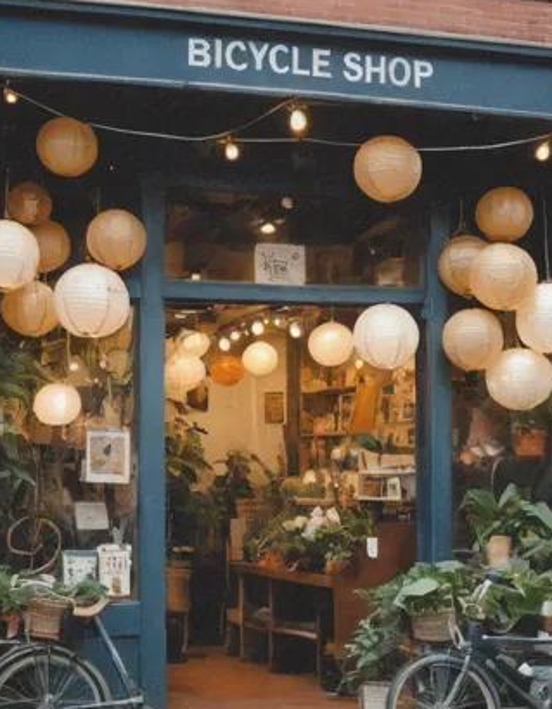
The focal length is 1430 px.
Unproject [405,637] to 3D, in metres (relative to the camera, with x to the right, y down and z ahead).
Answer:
(0.90, 1.96, 9.83)

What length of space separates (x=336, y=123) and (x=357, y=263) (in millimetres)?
1093

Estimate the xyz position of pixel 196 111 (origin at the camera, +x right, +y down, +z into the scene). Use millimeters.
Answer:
(-582, -1776, 10575)

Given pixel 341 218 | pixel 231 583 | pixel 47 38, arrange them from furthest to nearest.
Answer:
pixel 231 583
pixel 341 218
pixel 47 38

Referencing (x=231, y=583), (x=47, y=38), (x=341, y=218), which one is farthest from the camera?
(x=231, y=583)

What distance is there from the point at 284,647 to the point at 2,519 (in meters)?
4.11

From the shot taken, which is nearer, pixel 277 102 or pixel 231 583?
pixel 277 102

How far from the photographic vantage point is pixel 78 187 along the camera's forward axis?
10559mm

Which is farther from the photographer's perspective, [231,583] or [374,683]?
[231,583]

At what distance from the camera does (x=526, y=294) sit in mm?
10747

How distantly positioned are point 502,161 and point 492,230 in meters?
0.66

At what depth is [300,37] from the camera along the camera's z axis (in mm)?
9967

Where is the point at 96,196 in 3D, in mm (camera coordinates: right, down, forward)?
(-1316, -1156, 10548)

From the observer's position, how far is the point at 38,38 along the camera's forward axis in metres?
9.46

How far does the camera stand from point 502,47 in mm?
10385

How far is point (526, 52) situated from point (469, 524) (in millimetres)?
3600

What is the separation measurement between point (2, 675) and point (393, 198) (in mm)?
4388

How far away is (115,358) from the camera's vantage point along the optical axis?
10483 millimetres

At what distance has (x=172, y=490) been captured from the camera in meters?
14.4

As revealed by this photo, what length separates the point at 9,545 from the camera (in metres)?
10.1

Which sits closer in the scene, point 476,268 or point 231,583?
point 476,268

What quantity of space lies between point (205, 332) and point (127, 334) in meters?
3.85

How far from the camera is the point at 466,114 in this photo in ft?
34.3
